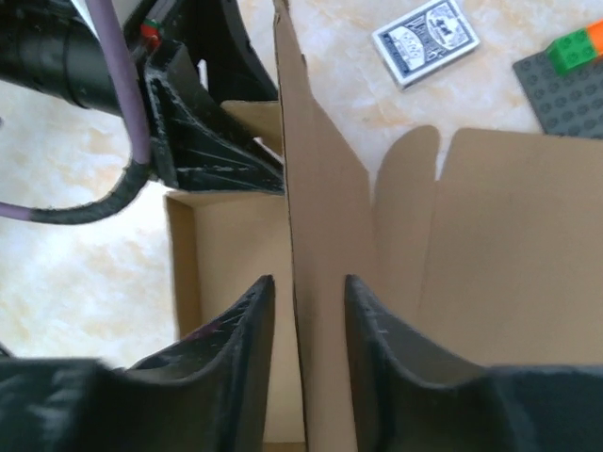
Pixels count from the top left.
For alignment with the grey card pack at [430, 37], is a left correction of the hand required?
No
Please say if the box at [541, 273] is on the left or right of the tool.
My answer: right.
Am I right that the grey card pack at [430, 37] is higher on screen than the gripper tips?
Yes.
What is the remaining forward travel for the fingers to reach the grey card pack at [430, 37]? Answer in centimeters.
Roughly 33cm ahead of the tips.
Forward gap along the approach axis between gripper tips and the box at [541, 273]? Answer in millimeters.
140mm more.
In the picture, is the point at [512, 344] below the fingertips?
Yes.
